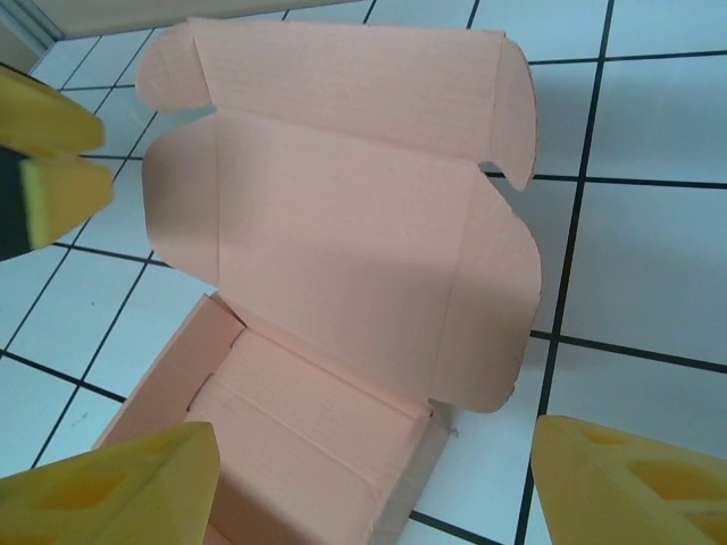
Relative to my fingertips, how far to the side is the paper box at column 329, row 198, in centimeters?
1.7 centimeters to the left

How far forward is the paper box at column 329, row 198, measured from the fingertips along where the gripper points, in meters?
around 0.120 meters

